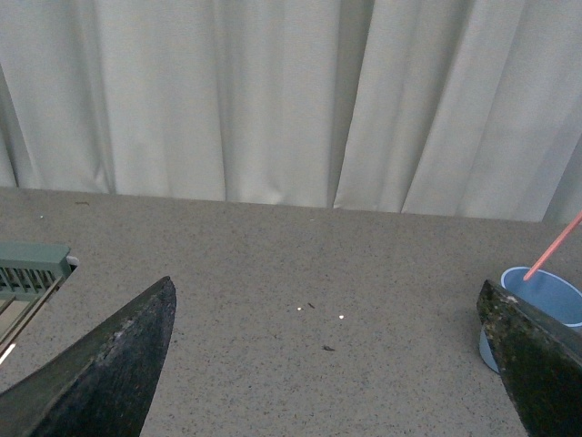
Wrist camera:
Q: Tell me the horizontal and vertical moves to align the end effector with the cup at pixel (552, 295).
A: right: 27.0 cm and down: 19.1 cm
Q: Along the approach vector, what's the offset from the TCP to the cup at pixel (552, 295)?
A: around 21.5 cm
